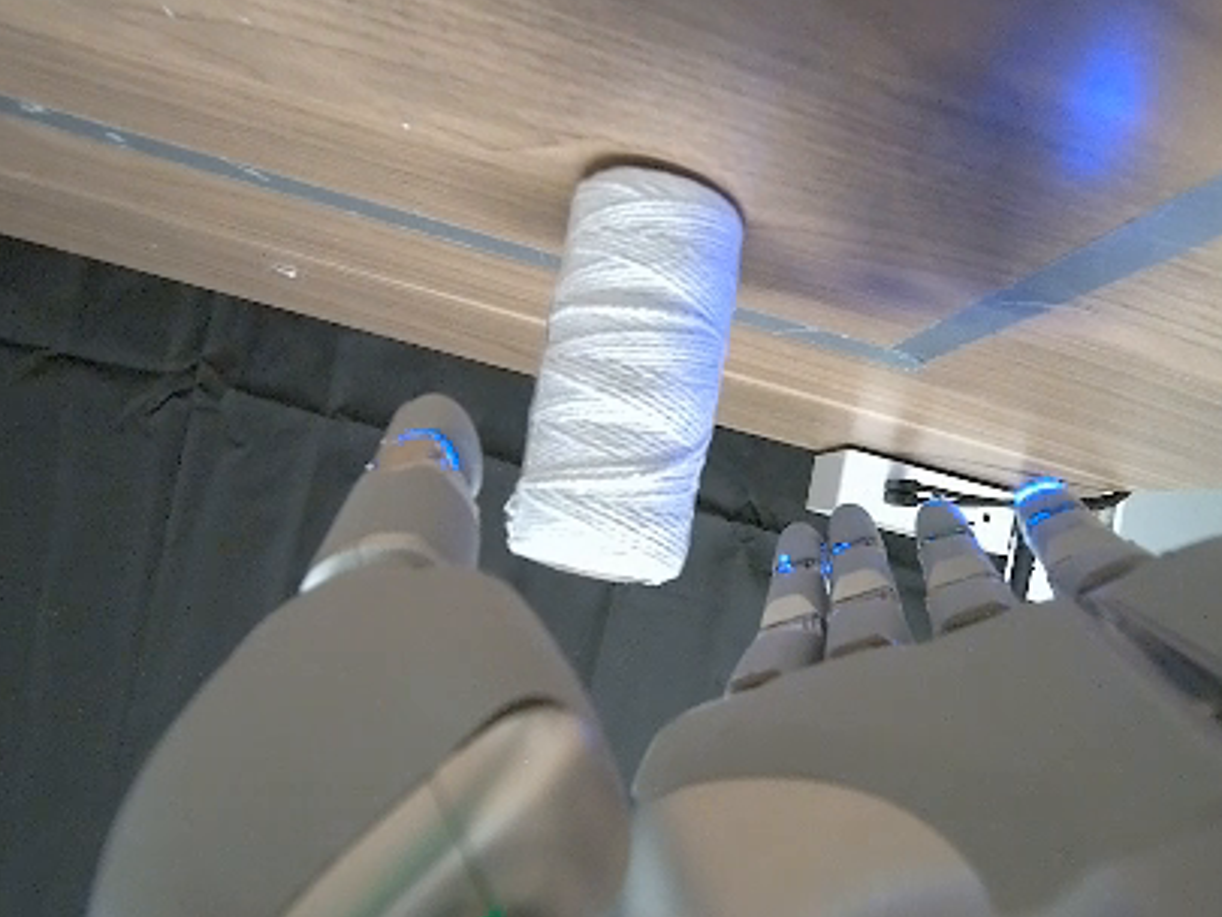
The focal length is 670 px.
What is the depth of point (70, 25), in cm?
17.8
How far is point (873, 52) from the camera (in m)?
0.121
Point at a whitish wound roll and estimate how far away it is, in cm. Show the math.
Position in the image: (647, 285)
Endpoints: (543, 357), (715, 392)
Apparent size = sqrt((715 - 543)^2 + (392 - 357)^2) = 176 px
Actual size ≈ 4.6 cm
Distance = focal length * actual size / apparent size = 670 * 4.6 / 176 = 17.5 cm
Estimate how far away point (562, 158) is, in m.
0.185
